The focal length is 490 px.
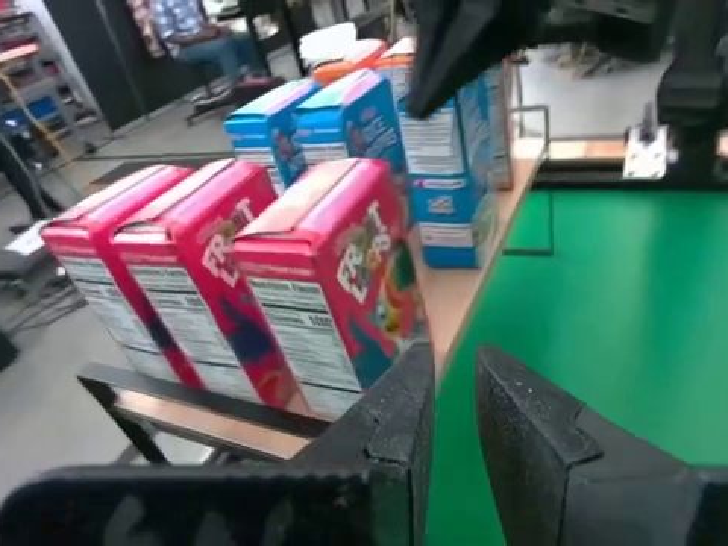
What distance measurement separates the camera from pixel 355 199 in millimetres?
203

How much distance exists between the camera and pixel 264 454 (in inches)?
10.24

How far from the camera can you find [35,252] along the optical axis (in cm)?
291.9

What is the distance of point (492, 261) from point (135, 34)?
5.56 meters

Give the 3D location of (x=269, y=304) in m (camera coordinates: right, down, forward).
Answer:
(-0.038, 0.013, 0.206)

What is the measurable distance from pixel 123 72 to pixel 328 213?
5.54 meters

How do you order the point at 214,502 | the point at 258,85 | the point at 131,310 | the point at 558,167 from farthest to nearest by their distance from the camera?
the point at 258,85, the point at 558,167, the point at 131,310, the point at 214,502

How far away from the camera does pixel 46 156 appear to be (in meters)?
3.63

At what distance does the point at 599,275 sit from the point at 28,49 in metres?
5.15

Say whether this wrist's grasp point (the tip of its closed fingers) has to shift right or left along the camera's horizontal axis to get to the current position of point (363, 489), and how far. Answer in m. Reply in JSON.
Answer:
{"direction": "left", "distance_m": 0.020}

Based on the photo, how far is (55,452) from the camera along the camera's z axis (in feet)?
5.71

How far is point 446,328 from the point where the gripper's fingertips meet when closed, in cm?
19.8

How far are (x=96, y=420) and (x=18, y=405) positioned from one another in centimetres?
43.1

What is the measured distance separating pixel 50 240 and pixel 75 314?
8.329 ft

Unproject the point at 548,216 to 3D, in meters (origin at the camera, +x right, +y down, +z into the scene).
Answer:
(0.247, -0.076, 0.637)

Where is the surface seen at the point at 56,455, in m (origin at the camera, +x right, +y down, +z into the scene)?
(-1.021, 0.612, 1.723)

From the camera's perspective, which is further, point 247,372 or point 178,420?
point 178,420

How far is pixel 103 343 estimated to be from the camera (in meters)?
2.21

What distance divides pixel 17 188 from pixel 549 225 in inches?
127.92

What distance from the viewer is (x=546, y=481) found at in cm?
6.2

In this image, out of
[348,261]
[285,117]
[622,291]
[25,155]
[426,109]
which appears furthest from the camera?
[25,155]

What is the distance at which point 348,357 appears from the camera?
0.677 ft

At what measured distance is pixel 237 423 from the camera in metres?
0.28

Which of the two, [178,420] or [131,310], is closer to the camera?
[131,310]

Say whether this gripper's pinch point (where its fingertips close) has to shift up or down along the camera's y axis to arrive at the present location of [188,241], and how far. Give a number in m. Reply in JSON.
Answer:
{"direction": "up", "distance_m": 0.033}

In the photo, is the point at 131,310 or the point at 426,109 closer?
the point at 426,109

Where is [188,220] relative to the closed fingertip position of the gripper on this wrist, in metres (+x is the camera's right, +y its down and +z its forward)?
(-0.096, -0.043, 0.114)
